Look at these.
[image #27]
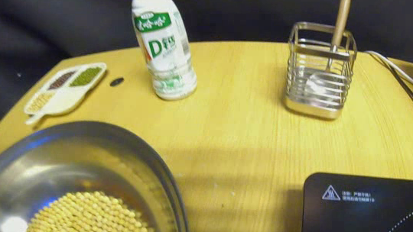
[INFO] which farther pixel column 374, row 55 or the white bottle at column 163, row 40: pixel column 374, row 55
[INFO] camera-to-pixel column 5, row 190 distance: 196 mm
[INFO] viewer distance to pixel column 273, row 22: 576 mm
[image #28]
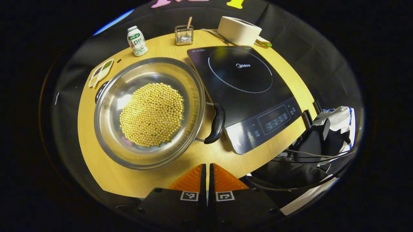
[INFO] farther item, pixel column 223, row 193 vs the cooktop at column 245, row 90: the cooktop at column 245, row 90
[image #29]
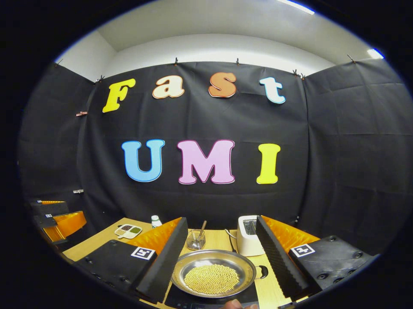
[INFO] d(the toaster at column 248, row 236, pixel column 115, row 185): 976 mm
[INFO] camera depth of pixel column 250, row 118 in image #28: 204 mm
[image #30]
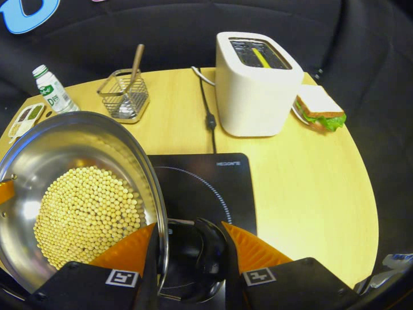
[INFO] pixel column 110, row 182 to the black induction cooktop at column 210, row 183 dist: 134 mm
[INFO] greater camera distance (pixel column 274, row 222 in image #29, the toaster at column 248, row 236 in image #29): the toaster at column 248, row 236 in image #29
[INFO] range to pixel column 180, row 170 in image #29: 989 mm
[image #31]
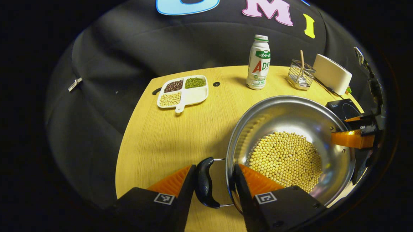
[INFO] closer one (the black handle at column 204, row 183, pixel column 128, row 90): the black handle at column 204, row 183
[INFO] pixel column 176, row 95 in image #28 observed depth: 232 mm
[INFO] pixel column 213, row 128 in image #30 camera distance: 359 mm
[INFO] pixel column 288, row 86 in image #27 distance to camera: 294 mm
